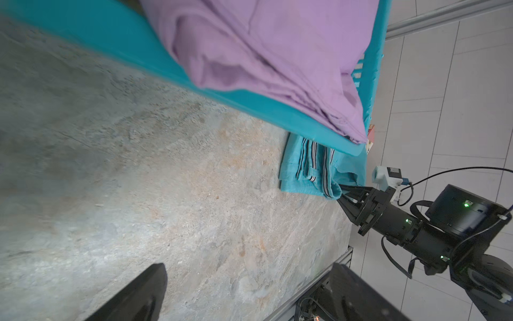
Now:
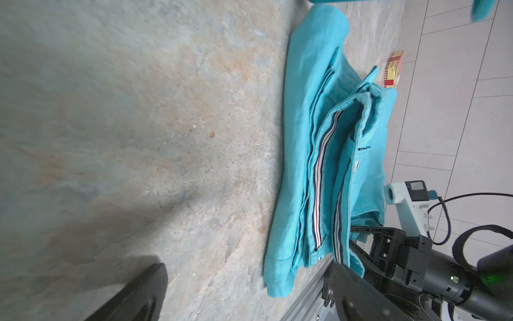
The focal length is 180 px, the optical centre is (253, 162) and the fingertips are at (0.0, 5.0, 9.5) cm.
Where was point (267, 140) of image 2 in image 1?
[250, 198]
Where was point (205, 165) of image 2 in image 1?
[211, 213]
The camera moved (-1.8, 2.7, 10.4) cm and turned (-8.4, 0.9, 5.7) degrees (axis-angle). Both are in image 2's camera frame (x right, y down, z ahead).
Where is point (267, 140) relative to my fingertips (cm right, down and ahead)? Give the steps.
Same point in image 1: (250, 198)
Lens distortion: small, but non-square pixels can throw off triangulation
Depth: about 14.4 cm
Right of the camera = (x - centre x) * depth / focal length = (267 - 253) * 14.4 / 180 = 1.1 cm
Down from the camera = (y - centre y) * depth / focal length = (140 - 162) * 14.4 / 180 = -1.8 cm
Offset = (right, down, depth) - fingertips = (1.1, -1.8, 14.4) - (0.0, 5.0, 9.5) = (1.1, -6.8, 4.9) cm
Between the fingers? no
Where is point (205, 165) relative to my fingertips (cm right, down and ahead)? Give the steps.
Same point in image 1: (211, 213)
Lens distortion: small, but non-square pixels can throw off triangulation
Depth: about 10.7 cm
Right of the camera = (x - centre x) * depth / focal length = (205 - 253) * 10.7 / 180 = -2.9 cm
Down from the camera = (y - centre y) * depth / focal length = (165 - 162) * 10.7 / 180 = 0.2 cm
Offset = (right, down, depth) - fingertips = (-2.9, 0.2, 10.7) - (0.0, 5.0, 9.5) = (-2.9, -4.8, 1.2) cm
Between the fingers? no
